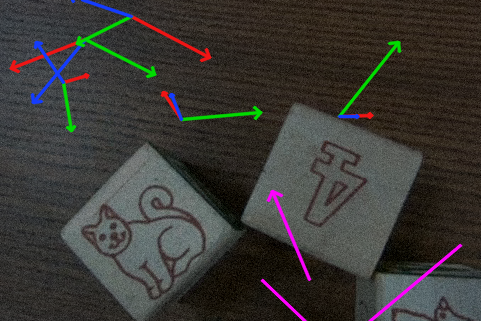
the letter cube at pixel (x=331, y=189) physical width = 3.0 centimeters
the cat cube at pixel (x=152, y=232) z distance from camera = 10.4 centimeters
